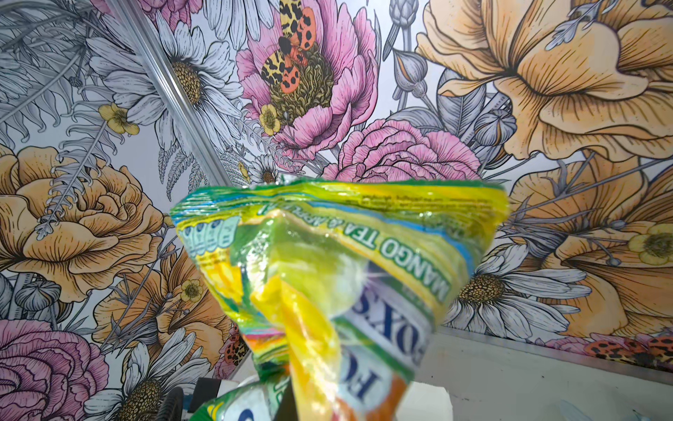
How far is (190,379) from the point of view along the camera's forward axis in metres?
0.643

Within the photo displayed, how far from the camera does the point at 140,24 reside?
0.542m

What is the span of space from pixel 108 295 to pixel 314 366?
0.656m

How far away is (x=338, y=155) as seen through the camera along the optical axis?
0.498 metres

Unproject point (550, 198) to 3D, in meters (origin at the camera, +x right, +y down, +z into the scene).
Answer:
(0.338, -0.037, 0.360)

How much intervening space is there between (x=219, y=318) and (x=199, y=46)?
0.664 metres

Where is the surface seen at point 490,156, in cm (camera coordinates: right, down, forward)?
(25.3, -9.8, 37.0)

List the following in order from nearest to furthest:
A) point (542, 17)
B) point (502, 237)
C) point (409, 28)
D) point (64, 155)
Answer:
point (542, 17)
point (409, 28)
point (502, 237)
point (64, 155)

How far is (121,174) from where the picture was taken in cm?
52.6

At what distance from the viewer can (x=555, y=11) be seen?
0.269m

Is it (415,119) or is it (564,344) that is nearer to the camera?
(415,119)

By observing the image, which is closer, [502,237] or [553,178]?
[553,178]

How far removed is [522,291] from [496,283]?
4.2cm

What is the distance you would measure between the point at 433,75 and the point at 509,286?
1.305 ft

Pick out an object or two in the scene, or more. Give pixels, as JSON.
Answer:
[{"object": "packet", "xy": [346, 277]}]

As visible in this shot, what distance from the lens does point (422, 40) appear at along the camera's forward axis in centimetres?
33.9

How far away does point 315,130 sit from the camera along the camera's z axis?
19.46 inches

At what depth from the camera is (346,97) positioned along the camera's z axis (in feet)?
1.410
